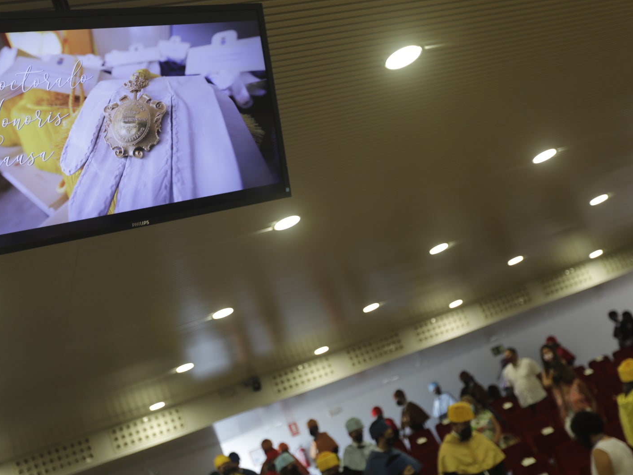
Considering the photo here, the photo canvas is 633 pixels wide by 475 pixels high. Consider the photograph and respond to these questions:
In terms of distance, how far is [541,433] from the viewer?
8.04m

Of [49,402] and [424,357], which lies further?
[424,357]

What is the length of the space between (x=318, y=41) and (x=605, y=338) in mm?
18334

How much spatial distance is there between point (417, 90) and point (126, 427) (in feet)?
29.6

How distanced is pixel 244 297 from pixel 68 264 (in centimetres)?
254

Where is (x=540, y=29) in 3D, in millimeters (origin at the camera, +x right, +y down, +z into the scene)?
(1267, -1179, 3681)

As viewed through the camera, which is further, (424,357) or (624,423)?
(424,357)

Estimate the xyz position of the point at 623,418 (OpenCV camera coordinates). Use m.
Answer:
(2.41, 1.42, 5.08)

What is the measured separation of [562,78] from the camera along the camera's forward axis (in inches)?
174

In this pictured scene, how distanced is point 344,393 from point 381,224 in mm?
10711

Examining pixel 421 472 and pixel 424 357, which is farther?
pixel 424 357

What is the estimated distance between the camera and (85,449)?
10.5 metres

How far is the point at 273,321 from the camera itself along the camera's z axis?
322 inches

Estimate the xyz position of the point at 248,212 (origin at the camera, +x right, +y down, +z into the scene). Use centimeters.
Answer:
(-49, -18, 465)

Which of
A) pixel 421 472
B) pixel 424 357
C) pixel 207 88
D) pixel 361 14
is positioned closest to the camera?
pixel 207 88

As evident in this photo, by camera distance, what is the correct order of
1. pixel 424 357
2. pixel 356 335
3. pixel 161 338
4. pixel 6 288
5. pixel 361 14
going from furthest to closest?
pixel 424 357, pixel 356 335, pixel 161 338, pixel 6 288, pixel 361 14

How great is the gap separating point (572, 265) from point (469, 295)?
292cm

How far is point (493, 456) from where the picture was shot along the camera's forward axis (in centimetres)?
500

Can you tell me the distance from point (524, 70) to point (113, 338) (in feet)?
14.7

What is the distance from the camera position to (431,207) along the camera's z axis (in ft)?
20.2

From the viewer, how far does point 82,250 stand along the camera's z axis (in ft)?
13.8

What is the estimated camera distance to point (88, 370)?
6943 millimetres

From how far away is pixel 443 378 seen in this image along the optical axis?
687 inches
